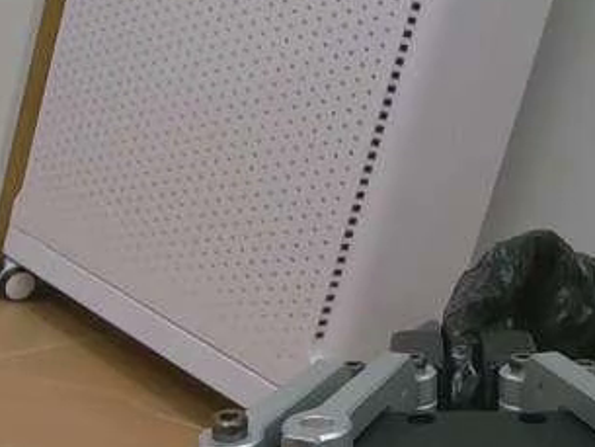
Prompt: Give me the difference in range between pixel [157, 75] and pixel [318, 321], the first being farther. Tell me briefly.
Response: Looks like 5.1 in.

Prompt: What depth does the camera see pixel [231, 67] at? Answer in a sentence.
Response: It's 34.3 in away.

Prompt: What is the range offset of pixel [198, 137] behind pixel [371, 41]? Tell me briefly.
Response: Just about 5.8 in.

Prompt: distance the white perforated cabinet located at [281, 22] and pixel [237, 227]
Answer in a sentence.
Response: They're about 9.0 in apart.

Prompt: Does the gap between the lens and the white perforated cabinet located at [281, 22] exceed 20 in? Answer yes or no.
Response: yes

